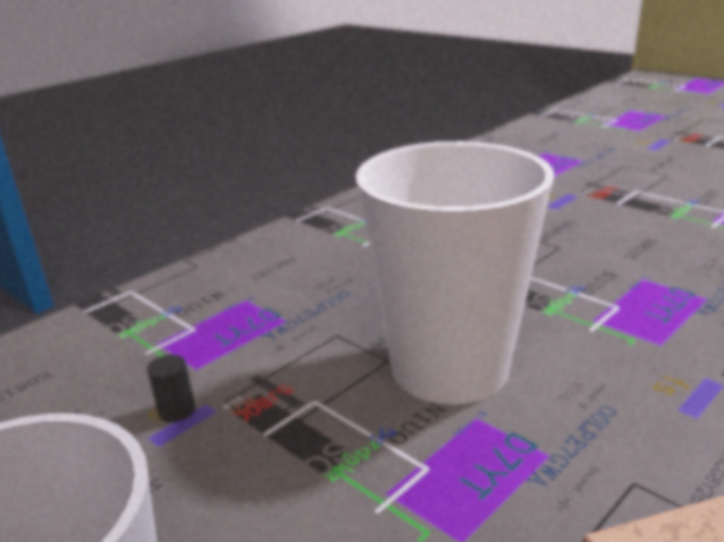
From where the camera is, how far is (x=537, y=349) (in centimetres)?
38.7

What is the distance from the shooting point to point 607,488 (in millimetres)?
293

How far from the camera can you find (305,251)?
0.51 meters

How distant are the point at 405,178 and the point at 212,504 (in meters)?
0.18

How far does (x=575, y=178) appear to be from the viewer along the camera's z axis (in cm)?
61.8

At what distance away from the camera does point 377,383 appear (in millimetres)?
367

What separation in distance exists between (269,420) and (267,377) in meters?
0.04

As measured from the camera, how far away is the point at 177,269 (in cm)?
49.7

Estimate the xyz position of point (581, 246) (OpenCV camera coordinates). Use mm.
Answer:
(157, -17, 498)

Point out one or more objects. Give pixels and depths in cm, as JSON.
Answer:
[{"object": "cap", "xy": [170, 388], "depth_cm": 33.6}]

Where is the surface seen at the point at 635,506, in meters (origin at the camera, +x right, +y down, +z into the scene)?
(0.113, 0.098, 0.283)

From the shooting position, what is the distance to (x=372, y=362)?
0.38 metres

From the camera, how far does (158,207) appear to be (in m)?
2.55
